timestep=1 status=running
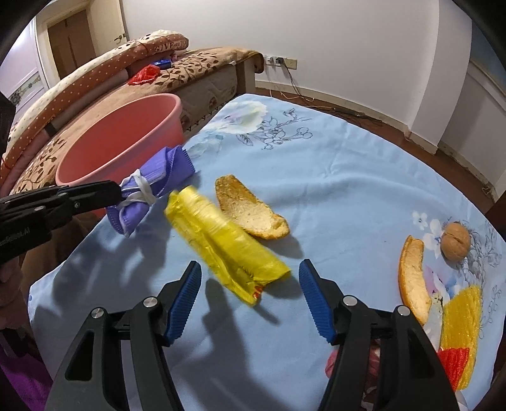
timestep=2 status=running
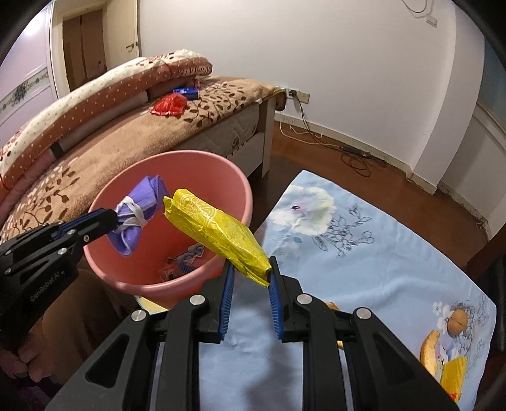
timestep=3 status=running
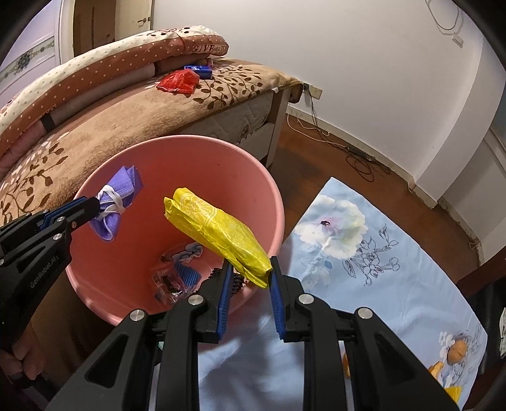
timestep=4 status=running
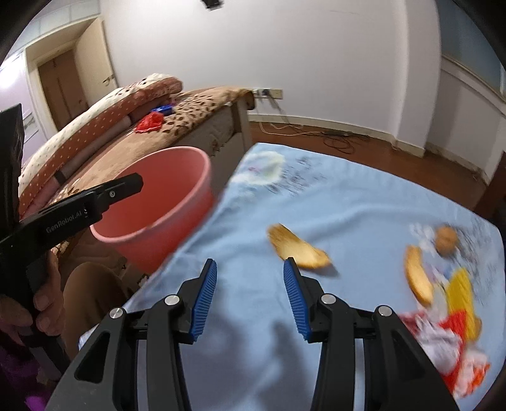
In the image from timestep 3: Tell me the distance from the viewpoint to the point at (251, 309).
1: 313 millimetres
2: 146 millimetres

2

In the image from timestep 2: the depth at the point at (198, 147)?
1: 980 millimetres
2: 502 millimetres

2

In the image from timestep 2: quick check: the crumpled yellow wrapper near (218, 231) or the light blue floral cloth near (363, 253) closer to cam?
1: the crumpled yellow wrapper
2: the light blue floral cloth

1

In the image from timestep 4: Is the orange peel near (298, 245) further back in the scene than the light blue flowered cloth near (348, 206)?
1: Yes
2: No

2

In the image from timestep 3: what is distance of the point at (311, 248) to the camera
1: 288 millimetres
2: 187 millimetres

2

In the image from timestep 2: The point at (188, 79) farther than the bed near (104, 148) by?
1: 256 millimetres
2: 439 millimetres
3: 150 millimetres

1

